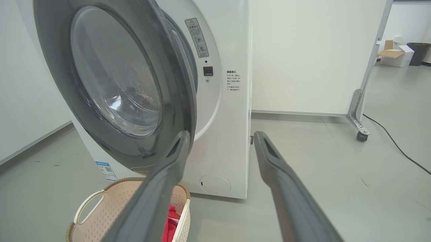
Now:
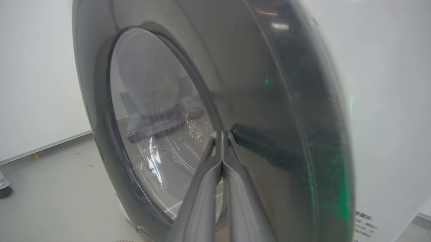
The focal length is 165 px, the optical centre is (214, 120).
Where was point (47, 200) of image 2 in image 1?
[44, 196]
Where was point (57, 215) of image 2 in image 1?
[60, 201]
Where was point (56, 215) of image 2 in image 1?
[59, 201]
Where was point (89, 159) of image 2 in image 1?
[64, 158]
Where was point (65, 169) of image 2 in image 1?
[46, 173]
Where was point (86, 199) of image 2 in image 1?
[80, 182]
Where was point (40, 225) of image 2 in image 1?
[48, 212]
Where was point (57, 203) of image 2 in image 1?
[55, 195]
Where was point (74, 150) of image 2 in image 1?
[45, 158]
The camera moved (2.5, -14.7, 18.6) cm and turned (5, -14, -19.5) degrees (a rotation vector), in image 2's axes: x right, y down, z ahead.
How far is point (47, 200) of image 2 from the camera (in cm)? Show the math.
Match in image 1: (44, 196)
Lens distortion: too large to triangulate
Depth ≈ 57.9 cm
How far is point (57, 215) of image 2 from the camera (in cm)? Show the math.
Match in image 1: (60, 201)
Lens distortion: too large to triangulate
Depth ≈ 53.6 cm
